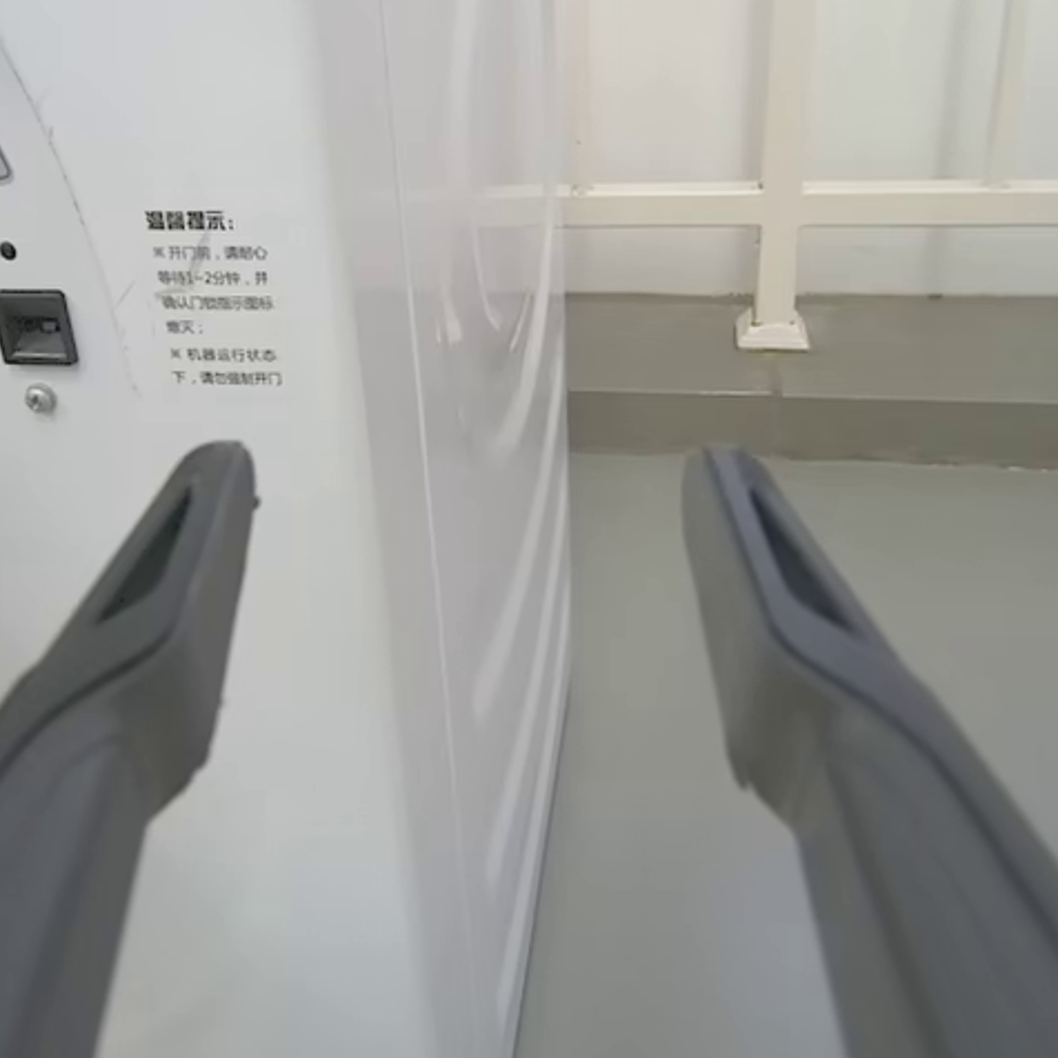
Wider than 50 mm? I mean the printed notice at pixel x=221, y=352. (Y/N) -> N.
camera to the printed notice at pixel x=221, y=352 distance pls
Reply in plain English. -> About 278 mm from the camera.
